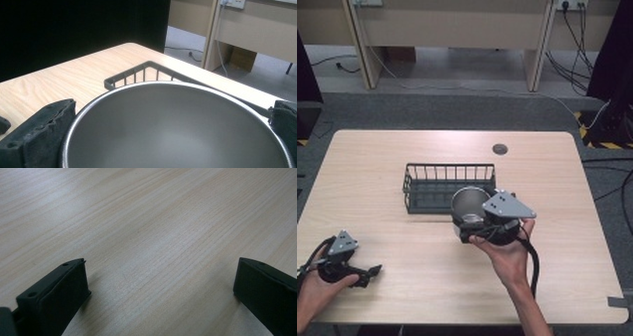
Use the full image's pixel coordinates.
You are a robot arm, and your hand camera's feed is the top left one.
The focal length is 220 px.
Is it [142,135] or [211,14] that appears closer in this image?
[142,135]

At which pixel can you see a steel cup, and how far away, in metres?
(180, 147), 0.118 metres

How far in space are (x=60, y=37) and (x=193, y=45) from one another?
1718 mm

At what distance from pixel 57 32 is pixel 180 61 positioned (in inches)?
27.82

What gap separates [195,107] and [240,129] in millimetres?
24

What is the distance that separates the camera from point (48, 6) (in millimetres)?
951

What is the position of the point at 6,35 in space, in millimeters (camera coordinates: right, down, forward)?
(-548, -187, 844)

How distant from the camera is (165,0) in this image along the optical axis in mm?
1437

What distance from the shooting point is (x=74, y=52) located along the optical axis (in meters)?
1.152

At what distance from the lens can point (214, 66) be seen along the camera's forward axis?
1.915 m

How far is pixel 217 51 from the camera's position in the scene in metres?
1.835

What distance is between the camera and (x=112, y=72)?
51.3 cm

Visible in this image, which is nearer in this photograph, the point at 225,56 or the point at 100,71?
the point at 100,71

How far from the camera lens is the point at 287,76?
1944mm

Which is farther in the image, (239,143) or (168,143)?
(168,143)

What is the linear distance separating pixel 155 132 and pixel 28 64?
3.312 feet

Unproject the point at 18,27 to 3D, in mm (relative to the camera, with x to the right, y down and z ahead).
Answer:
(-518, -225, 873)

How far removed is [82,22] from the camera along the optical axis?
1132 millimetres
